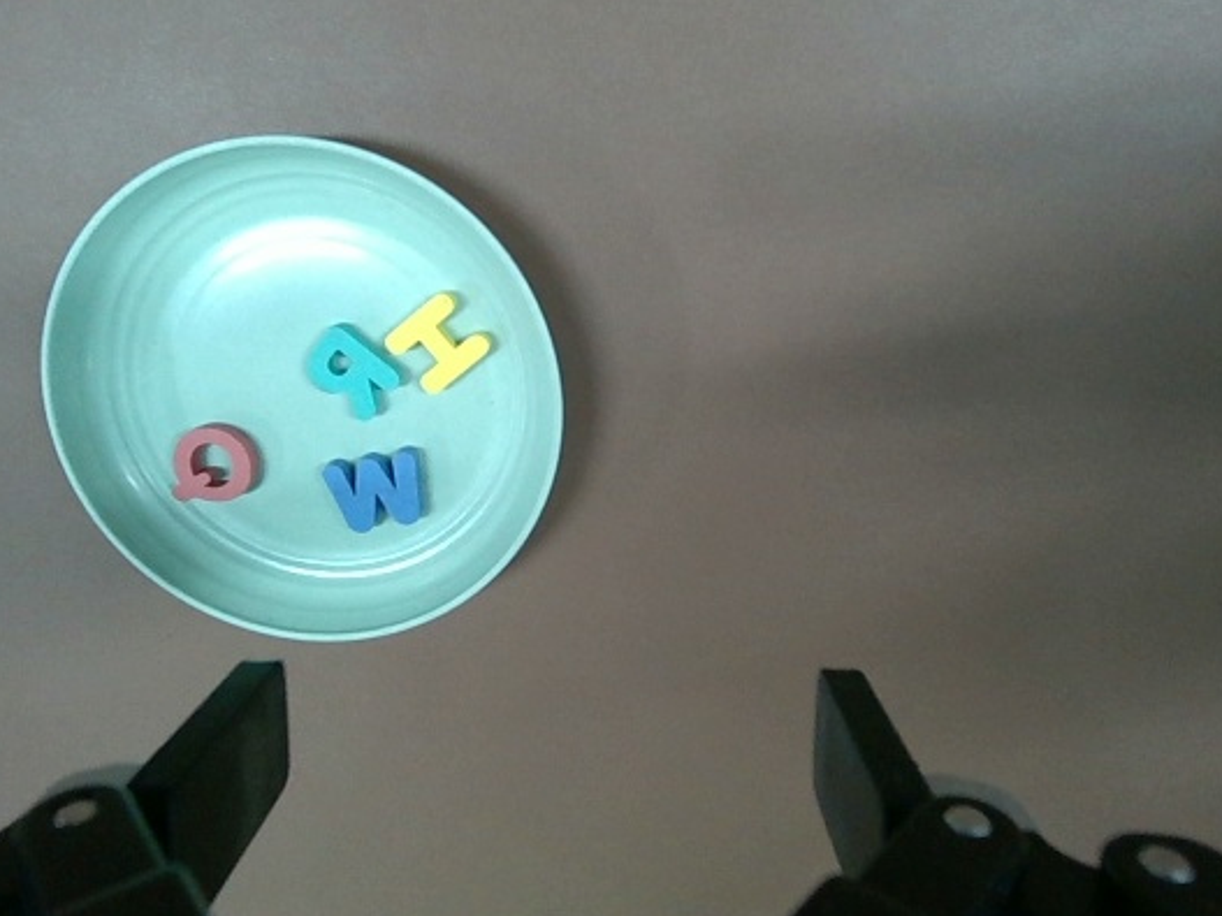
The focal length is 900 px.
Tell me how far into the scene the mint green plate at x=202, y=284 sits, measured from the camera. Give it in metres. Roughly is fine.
about 0.35 m
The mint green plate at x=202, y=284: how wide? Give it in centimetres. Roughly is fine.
about 20 cm
